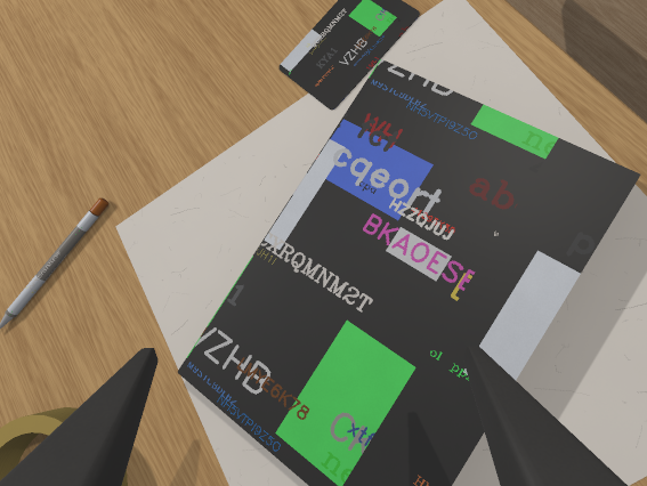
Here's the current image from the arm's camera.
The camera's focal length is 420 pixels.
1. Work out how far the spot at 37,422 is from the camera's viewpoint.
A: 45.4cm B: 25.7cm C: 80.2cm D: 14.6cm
B
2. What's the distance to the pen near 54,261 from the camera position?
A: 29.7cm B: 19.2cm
A
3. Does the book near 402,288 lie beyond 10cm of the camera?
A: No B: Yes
B
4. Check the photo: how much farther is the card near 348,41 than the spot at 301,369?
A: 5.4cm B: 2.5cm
A
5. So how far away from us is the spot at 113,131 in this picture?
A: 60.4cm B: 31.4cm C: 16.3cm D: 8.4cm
B
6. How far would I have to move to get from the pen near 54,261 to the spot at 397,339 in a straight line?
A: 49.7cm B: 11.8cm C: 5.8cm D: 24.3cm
D
